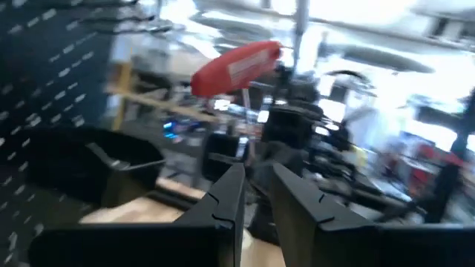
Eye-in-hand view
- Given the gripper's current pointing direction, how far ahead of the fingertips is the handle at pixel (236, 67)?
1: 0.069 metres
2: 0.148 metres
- 1
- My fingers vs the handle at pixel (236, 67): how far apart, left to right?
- left: 0.012 metres
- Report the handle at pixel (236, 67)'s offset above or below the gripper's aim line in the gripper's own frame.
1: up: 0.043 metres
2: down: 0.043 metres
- 1
